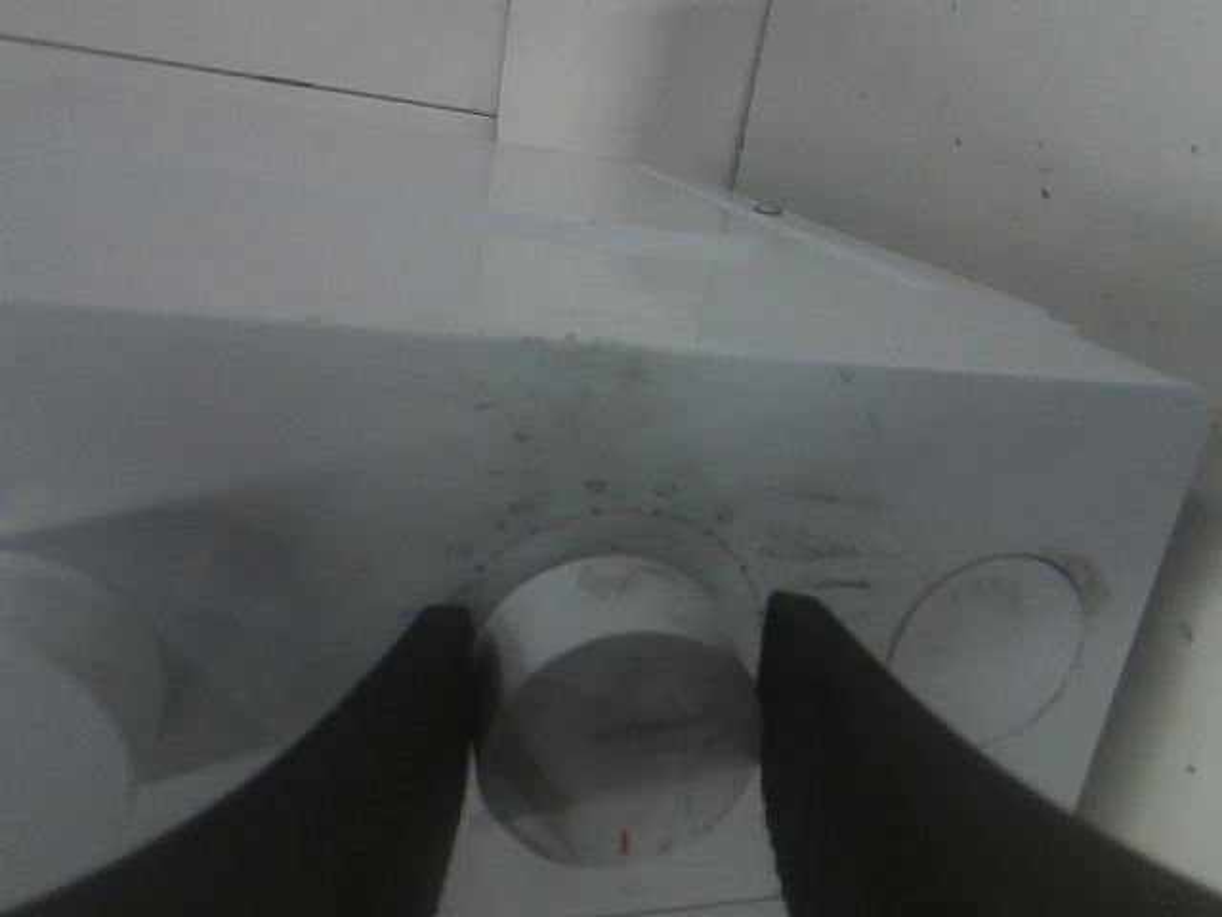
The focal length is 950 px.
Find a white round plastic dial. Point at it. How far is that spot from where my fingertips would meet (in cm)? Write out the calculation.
Where the fingertips would meet: at (611, 669), depth ~ 12.0 cm
White round plastic dial: at (611, 705), depth ~ 11.3 cm
Ahead = object depth - fingertip depth = 11.3 - 12.0 = -0.7 cm
Right of the fingertips ~ 0.0 cm
Down from the fingertips ~ 0.2 cm
Distance = sqrt(ahead**2 + right**2 + down**2) = sqrt((-0.7)**2 + 0.0**2 + 0.2**2) = 0.7 cm
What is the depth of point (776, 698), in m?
0.108
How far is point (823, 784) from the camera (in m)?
0.092
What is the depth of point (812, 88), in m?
0.324
